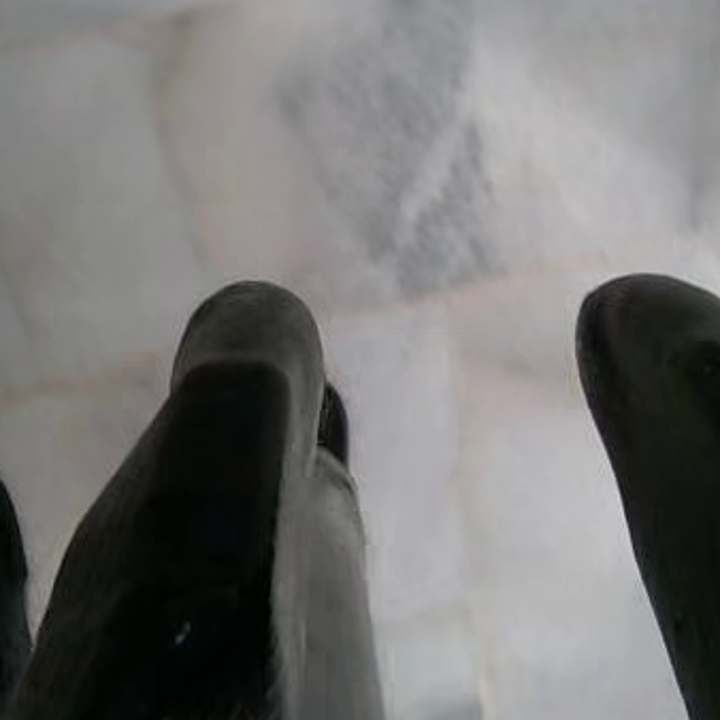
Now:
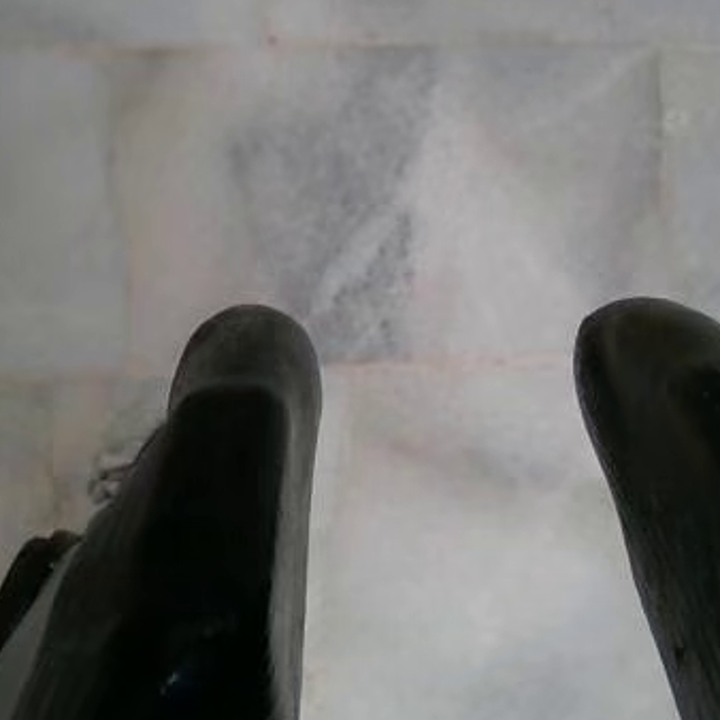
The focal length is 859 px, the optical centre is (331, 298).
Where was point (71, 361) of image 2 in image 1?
[166, 342]
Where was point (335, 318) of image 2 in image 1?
[420, 247]
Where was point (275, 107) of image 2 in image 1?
[315, 45]
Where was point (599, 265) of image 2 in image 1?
[684, 134]
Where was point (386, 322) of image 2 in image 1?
[474, 240]
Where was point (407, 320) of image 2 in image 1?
[495, 233]
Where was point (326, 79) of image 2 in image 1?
[362, 5]
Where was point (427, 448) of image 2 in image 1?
[541, 360]
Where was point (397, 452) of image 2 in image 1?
[511, 370]
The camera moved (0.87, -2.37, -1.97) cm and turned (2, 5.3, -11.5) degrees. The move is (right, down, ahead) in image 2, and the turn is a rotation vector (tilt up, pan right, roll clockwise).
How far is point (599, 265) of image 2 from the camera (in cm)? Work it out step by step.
In image 1: (684, 134)
Lens distortion: small
Corrected for the turn = (684, 134) rotated by (-2, -5.3, 11.5) degrees = (615, 233)
Shift in y = 233 - 265 = -32 px
Pixels from centre = 233 - 298 = -65 px
Depth = (focal length × move down - pixels from centre × move ahead) / shift = (859 × (-2.37) - (-65) × (-1.97)) / (-32) = (-2035.83 - 128.05) / (-32) = -2163.88 / (-32) = 67.6 cm
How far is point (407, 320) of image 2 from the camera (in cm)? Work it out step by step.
In image 1: (495, 233)
Lens distortion: small
Corrected for the turn = (495, 233) rotated by (-2, -5.3, 11.5) degrees = (421, 289)
Shift in y = 289 - 320 = -31 px
Pixels from centre = 289 - 298 = -9 px
Depth = (focal length × move down - pixels from centre × move ahead) / shift = (859 × (-2.37) - (-9) × (-1.97)) / (-31) = (-2035.83 - 17.73) / (-31) = -2053.56 / (-31) = 66.2 cm
